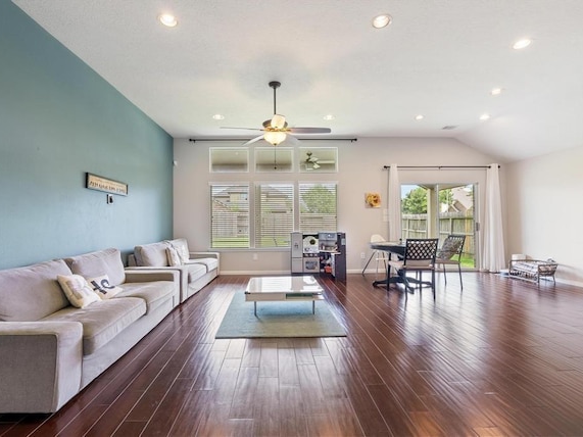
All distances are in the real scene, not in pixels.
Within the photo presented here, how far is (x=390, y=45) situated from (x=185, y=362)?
3.83m

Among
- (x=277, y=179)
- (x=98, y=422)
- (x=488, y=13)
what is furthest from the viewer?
(x=277, y=179)

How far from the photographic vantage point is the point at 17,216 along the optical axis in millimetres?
2363

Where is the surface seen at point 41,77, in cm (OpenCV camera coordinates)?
(-251, -142, 261)

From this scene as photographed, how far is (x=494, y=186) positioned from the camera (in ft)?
21.2

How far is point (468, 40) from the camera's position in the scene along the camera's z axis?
302 centimetres

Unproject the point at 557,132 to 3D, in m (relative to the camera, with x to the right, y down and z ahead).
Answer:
(4.77, -1.55, 5.09)

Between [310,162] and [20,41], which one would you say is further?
[310,162]

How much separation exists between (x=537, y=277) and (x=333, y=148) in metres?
4.72

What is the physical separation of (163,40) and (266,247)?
449cm

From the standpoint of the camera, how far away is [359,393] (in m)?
1.94

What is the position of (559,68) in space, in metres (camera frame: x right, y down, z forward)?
(3.40, -1.91, 3.62)

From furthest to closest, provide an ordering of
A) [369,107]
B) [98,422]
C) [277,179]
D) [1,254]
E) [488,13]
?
[277,179]
[369,107]
[488,13]
[1,254]
[98,422]

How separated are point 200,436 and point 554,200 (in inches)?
285

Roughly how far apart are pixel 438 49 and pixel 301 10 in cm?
171

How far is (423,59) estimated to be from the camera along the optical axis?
11.0 ft

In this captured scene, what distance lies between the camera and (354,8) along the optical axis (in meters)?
2.49

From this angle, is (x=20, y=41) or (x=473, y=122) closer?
(x=20, y=41)

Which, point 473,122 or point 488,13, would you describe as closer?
point 488,13

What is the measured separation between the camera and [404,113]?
5.09 m

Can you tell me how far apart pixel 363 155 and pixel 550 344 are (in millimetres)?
4716

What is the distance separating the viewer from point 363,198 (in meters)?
6.51

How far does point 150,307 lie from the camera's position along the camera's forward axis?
108 inches
